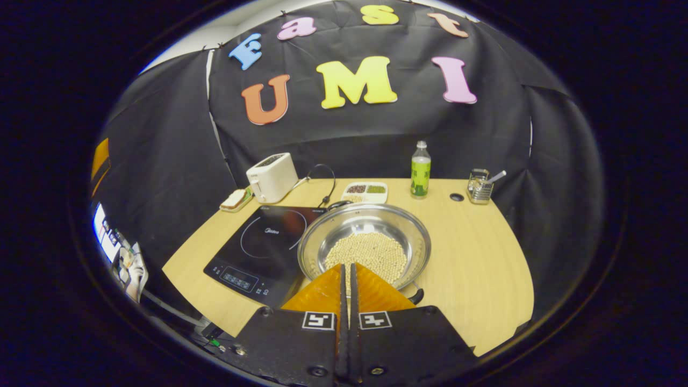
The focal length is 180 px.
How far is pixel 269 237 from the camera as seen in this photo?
41.5cm

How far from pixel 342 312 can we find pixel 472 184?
2.103ft

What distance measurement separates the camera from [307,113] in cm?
77.3

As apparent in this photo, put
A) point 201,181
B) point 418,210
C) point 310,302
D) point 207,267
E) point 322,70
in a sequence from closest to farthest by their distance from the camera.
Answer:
point 310,302, point 207,267, point 418,210, point 322,70, point 201,181

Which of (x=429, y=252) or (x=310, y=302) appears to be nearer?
(x=310, y=302)

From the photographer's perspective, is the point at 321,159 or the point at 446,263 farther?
the point at 321,159

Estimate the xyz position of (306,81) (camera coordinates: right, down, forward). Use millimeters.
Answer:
(-198, -671, 676)

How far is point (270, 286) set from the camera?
0.921 feet

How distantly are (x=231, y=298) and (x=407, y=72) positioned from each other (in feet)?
3.702

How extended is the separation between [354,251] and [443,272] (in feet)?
0.735

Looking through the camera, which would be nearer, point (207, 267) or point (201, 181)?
point (207, 267)

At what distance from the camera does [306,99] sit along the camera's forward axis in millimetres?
732

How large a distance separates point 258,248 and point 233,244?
9.0cm

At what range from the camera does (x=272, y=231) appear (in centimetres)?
43.8

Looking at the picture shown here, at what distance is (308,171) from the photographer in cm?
95.6

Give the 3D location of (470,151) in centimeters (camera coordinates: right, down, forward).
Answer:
(62.0, -26.5, 66.9)

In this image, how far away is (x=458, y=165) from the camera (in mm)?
732

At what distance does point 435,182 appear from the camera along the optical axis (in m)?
0.661

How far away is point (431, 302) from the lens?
24.9cm

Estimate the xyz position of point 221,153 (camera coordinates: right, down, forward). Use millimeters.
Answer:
(-803, -330, 877)

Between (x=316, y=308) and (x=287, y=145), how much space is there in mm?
944

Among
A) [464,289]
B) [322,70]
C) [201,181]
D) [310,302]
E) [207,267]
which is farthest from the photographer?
[201,181]

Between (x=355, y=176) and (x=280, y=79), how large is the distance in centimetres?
74.1
